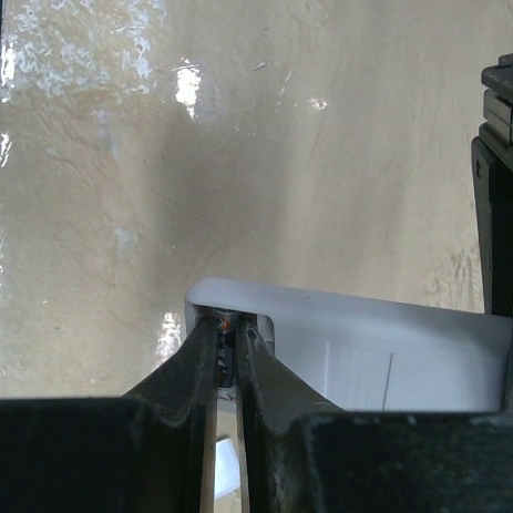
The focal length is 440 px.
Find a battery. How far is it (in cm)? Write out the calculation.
Pixel: (227, 318)
Opposite edges: (227, 310), (227, 389)
Size in pixels = 389 − 310 = 79 px
Actual size ≈ 2.4 cm
Depth = focal length × actual size ÷ size in pixels = 440 × 2.4 ÷ 79 = 13.4 cm
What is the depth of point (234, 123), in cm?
26.2
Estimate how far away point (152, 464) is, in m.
0.041
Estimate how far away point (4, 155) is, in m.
0.227
